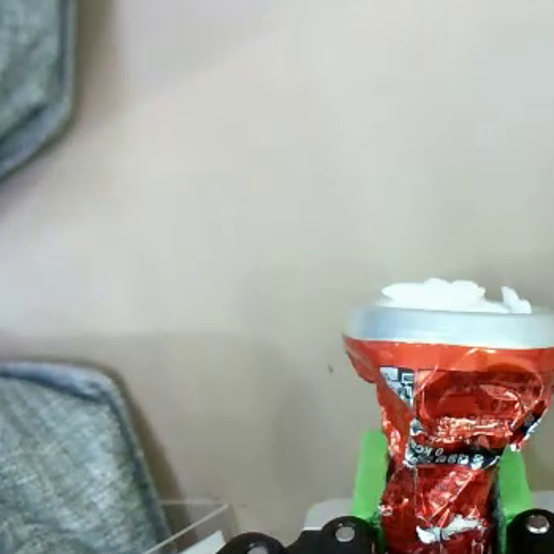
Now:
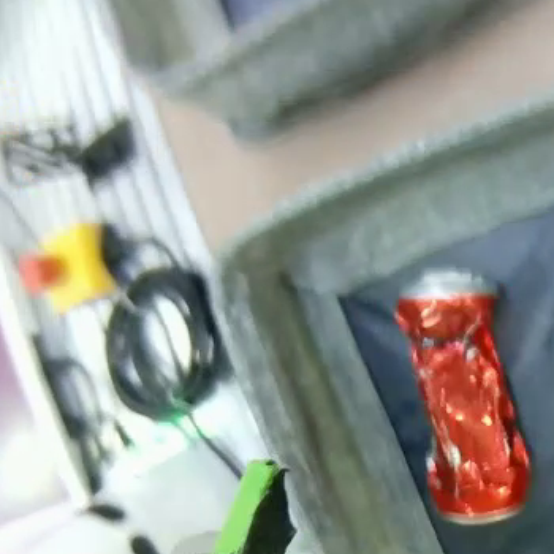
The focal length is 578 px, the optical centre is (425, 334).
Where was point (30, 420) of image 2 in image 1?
out of view
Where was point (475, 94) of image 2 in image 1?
out of view
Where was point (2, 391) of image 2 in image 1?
out of view
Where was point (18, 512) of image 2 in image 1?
out of view
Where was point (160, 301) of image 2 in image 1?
out of view
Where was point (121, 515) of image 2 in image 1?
out of view
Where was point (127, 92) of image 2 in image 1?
out of view
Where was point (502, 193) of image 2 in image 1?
out of view
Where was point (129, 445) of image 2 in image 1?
out of view
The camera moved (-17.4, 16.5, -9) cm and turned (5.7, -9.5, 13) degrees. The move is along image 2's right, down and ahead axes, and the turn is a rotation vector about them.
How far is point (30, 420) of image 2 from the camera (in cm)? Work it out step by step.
Same point in image 1: out of view, so can't triangulate
Estimated depth ≈ 56.8 cm
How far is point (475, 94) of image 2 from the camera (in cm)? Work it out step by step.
Same point in image 1: out of view, so can't triangulate
Estimated depth ≈ 29.9 cm
